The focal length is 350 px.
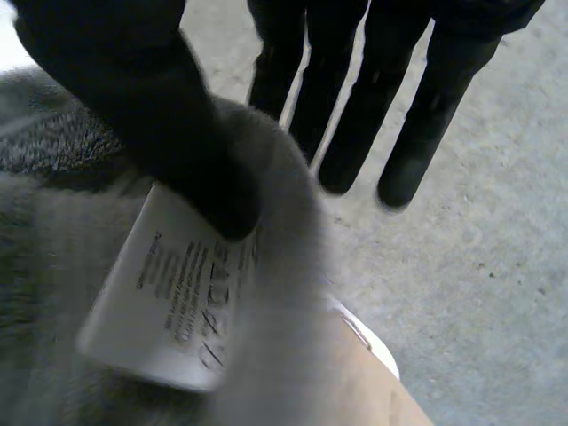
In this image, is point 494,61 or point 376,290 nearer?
point 494,61

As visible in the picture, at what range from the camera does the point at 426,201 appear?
1.777 ft

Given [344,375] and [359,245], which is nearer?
[344,375]

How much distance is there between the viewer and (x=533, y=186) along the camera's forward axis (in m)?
0.501

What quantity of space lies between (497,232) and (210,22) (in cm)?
55.3

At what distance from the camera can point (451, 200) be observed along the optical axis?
53.2 centimetres

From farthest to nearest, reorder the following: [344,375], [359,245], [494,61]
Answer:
[359,245], [494,61], [344,375]

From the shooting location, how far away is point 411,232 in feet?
1.832

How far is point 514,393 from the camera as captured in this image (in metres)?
0.581

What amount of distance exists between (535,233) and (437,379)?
0.297m

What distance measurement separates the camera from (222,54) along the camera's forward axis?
562 millimetres

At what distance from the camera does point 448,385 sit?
0.606m

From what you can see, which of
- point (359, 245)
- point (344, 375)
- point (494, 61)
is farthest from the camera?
point (359, 245)

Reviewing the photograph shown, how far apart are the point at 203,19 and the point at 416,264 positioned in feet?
1.717

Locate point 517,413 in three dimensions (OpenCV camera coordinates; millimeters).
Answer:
(401, 344, 587)

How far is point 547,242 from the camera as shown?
0.514m

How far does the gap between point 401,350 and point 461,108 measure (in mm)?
410

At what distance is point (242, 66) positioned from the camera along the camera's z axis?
22.01 inches

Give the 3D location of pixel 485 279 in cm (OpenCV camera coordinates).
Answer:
(32.2, 10.9, 54.8)

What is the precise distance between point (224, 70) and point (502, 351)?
647mm

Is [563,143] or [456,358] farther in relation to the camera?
[456,358]

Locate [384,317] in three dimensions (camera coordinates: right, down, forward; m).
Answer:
(0.180, 0.186, 0.604)

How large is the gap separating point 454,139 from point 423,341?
1.116 feet
